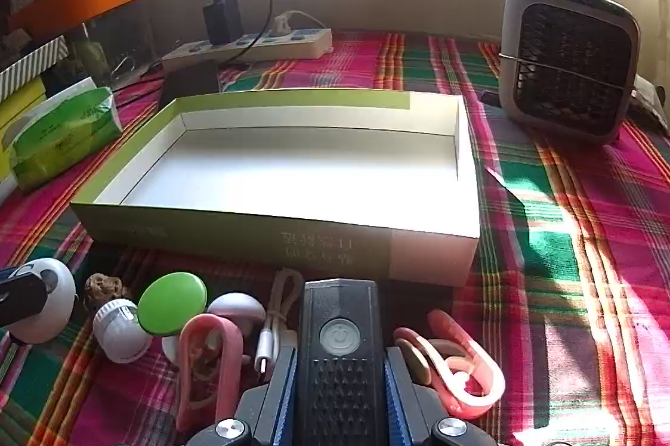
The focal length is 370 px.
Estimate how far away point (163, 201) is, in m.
0.236
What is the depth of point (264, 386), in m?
0.096
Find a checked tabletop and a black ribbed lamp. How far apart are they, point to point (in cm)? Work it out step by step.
Checked tabletop: pixel (607, 284), depth: about 16.3 cm
Black ribbed lamp: pixel (342, 373), depth: about 10.4 cm
Offset in the image plane: about 15.1 cm
Depth offset = 16.3 - 10.4 = 5.9 cm
Distance = sqrt(offset in the image plane^2 + depth offset^2) = sqrt(15.1^2 + 5.9^2) = 16.2 cm
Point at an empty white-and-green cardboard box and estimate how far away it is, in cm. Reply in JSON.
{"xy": [279, 176], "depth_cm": 23.9}
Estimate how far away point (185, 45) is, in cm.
48.3
